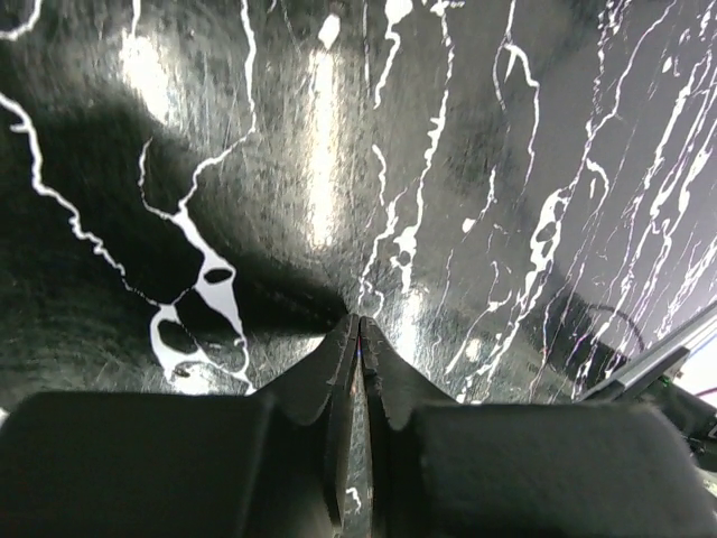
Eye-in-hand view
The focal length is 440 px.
How far does the camera sit from the spot at pixel (570, 93)? Answer in cm. -> 16.9 centimetres.
What's the depth to the spot at pixel (444, 258)? Answer in cm. -> 16.8 centimetres.
How far does the spot at pixel (156, 182) lie from the point of view of this shot? Answer in cm. -> 9.4 centimetres.
Depth estimate for the spot at pixel (455, 130), please. Answer in cm. -> 14.1 centimetres.
What's the range from the camera to the spot at pixel (216, 95)? Answer in cm. -> 9.3 centimetres.
Give me the range from the camera to the spot at pixel (379, 363). Answer in cm. -> 9.9 centimetres.
Along the viewing direction, how far away is the spot at pixel (441, 399)? Answer in cm. -> 8.4 centimetres.
